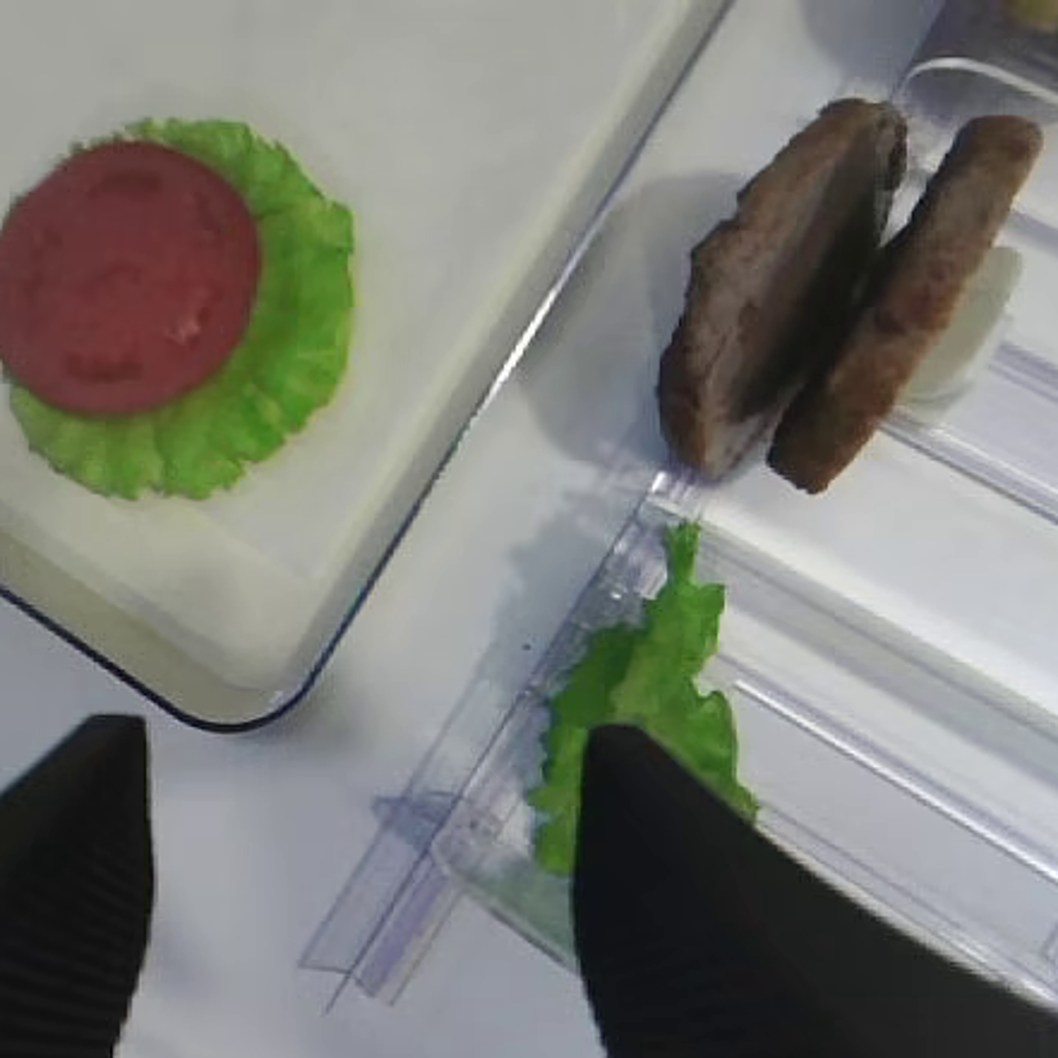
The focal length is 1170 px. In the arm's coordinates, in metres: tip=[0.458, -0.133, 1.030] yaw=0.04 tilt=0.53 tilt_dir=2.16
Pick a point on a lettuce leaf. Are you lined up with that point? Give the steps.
Lettuce leaf: pixel (195, 445)
Going straight down, the gripper lands at: (593, 685)
Gap right in the picture ≈ -0.113 m
Gap up in the picture ≈ 0.069 m
Picture right, in the arm's axes = (cos(yaw), sin(yaw)) = (cos(0.04), sin(0.04)) = (0.999, 0.040)
Picture up, in the arm's axes = (-sin(yaw), cos(yaw)) = (-0.040, 0.999)
Move = gap right × picture right + gap up × picture up = -0.113 × (0.999, 0.040) + 0.069 × (-0.040, 0.999) = (-0.116, 0.064) m
Goal = tip + move = (0.458, -0.133) + (-0.116, 0.064) = (0.342, -0.069) m
Length of the move = √((-0.116)² + 0.064²) = 0.132 m
Lined up (within 0.02 m)? 0.132 ≥ 0.02, so no
